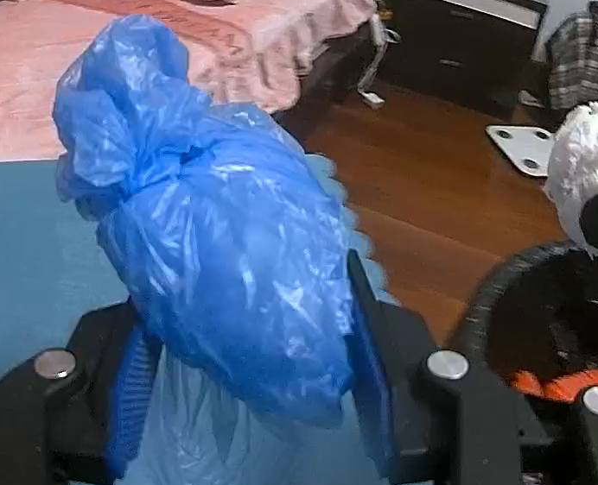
**does the camera sit more than 0.2 m from the crumpled blue plastic bag seen at column 214, row 254
Yes or no?**
no

